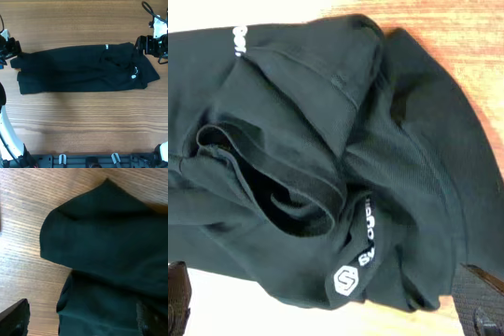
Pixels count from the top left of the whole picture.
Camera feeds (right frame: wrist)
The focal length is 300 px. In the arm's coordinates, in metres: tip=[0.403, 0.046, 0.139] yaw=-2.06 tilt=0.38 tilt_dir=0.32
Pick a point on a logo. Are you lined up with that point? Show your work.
Logo: at (346, 279)
Where the gripper would land: (374, 197)
Gap right in the image ~ -0.013 m
Gap up in the image ~ -0.051 m
Image right, in the arm's axes = (cos(yaw), sin(yaw)) = (cos(-2.06), sin(-2.06)) = (-0.470, -0.883)
Image up, in the arm's axes = (-sin(yaw), cos(yaw)) = (0.883, -0.470)
Move = gap right * image right + gap up * image up = -0.013 * (-0.470, -0.883) + (-0.051) * (0.883, -0.470) = (-0.039, 0.035) m
Target = tip + move = (0.403, 0.046) + (-0.039, 0.035) = (0.364, 0.081) m
Length of the move = sqrt((-0.039)**2 + 0.035**2) = 0.052 m
Lined up (within 0.02 m)? 0.052 >= 0.02, so no
